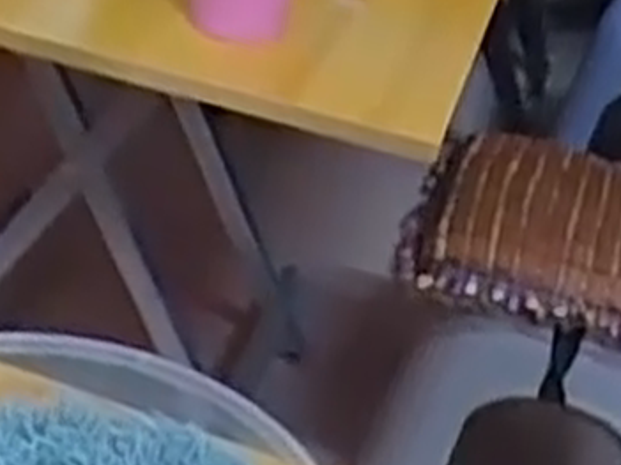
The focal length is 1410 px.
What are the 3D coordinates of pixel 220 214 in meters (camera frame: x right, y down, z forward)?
(-0.098, -0.019, 1.526)

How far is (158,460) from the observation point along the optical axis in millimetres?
573

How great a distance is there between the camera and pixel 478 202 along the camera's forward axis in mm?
1204

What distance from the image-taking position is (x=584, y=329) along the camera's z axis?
3.631ft

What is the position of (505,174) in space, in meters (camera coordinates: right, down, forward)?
(0.167, -0.049, 1.227)

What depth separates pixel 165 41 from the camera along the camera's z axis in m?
1.067

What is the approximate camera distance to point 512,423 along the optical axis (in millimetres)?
1163

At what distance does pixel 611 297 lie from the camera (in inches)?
44.42

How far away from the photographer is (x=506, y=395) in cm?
114.6

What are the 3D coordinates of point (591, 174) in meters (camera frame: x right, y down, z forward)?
(0.244, -0.050, 1.241)

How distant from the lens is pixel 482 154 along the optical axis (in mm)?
1278

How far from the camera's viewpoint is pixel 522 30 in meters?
2.470
